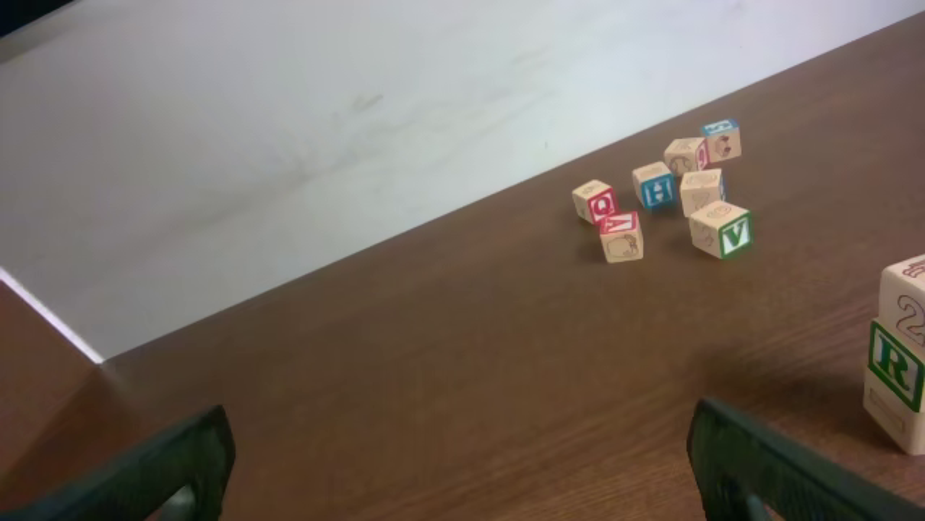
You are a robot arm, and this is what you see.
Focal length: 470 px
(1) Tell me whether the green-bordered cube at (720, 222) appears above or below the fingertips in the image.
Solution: Above
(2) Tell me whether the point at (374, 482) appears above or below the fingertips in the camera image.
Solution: Below
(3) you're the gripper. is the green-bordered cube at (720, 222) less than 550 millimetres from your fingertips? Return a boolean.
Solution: True
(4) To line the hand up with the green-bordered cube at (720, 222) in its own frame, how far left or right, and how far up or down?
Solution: 190 millimetres to the right, 54 millimetres down
